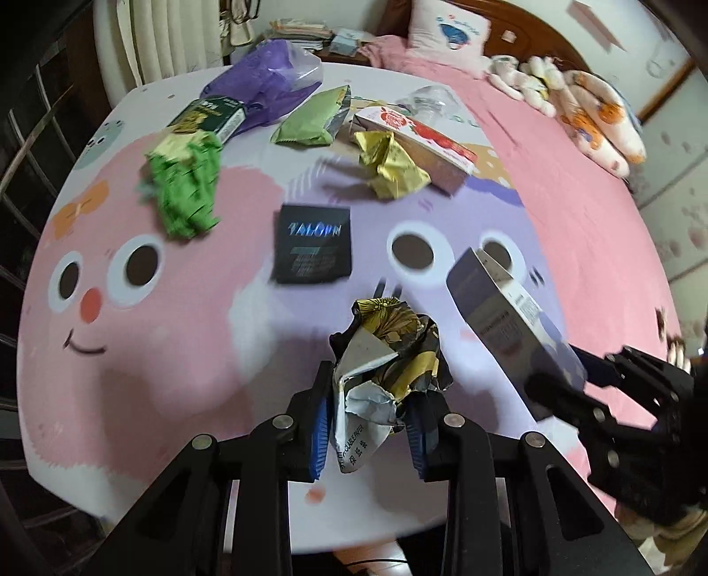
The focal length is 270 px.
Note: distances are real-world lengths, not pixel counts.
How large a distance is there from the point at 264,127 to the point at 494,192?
0.962ft

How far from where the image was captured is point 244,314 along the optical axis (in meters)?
0.185

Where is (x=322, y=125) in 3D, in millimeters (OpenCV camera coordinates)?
(-44, -183, 237)

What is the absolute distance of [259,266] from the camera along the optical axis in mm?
200

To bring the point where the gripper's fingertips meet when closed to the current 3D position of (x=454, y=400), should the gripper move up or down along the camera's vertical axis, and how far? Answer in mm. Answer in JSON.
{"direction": "down", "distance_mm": 43}

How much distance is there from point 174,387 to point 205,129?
0.739 ft

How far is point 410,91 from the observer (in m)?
0.358

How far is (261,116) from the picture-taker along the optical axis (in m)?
0.235

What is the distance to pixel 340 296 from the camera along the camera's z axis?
20.7 centimetres

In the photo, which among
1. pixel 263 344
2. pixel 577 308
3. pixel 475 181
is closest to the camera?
pixel 263 344

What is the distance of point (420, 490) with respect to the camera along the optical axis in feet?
0.554

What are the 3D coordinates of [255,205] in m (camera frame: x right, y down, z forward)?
(-0.097, -0.086, 0.217)

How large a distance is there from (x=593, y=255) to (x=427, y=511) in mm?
816

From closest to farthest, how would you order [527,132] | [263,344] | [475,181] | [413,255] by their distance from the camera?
1. [263,344]
2. [413,255]
3. [475,181]
4. [527,132]

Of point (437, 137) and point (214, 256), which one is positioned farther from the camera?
point (437, 137)

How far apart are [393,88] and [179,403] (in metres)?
0.501

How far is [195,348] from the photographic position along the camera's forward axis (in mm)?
168

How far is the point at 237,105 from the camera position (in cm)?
19.4

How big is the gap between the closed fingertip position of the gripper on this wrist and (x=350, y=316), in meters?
0.078

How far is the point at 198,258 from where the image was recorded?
0.624 ft

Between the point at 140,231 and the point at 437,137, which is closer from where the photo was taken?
the point at 140,231

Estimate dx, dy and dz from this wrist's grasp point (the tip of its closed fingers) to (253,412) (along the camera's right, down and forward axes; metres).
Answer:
(-0.076, 0.040, 0.034)

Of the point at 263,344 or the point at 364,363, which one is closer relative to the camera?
the point at 364,363

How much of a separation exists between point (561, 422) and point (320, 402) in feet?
0.891

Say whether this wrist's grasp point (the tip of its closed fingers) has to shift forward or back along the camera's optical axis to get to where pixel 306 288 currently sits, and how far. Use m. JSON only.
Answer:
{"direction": "forward", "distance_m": 0.073}

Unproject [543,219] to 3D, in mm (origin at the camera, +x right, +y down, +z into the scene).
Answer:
(441, -206, 545)

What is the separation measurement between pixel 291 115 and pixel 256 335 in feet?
0.788
